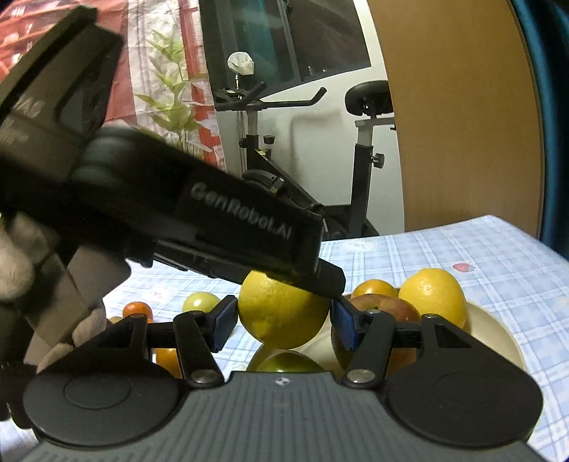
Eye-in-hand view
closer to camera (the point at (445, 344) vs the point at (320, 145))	the point at (445, 344)
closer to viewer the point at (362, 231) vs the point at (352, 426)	the point at (352, 426)
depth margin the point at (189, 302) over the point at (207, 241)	17 cm
